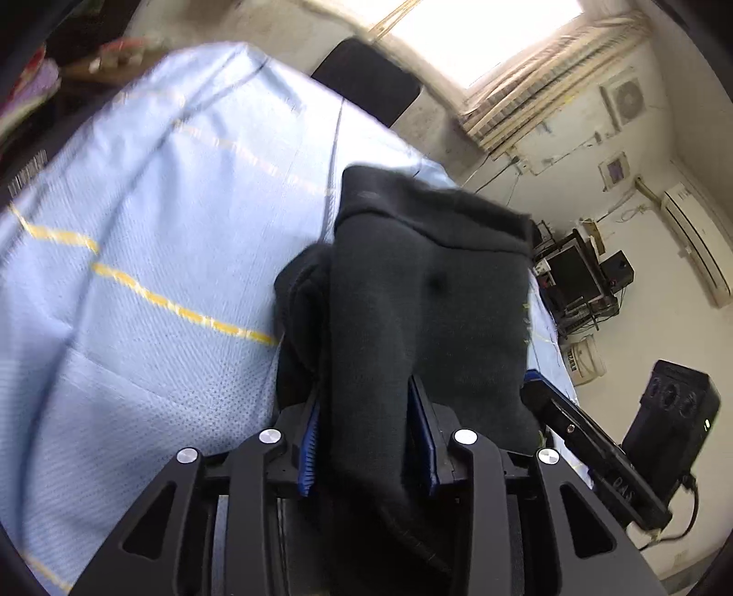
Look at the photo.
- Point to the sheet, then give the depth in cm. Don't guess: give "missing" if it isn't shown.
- 138,275, 10.4cm
